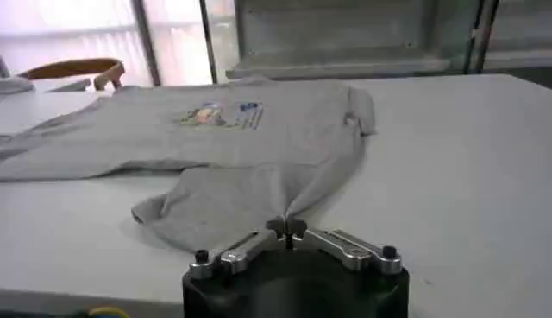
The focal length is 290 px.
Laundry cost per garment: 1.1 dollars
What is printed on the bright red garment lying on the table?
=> The garment is grey, not red, and it has a small colourful print with what looks like lettering.
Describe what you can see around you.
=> A grey garment with a colourful print is spread out on a white table, with my gripper at the bottom of the view near one of its sleeves. Behind the table there is a curved wooden chair back on the left, bright windows or panels, and a grey shelf-like structure.
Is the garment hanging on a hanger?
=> No, it's lying on the table.
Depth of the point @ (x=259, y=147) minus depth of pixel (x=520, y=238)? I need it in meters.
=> 0.165
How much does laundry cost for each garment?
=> Laundry costs 1.1 dollars per garment.
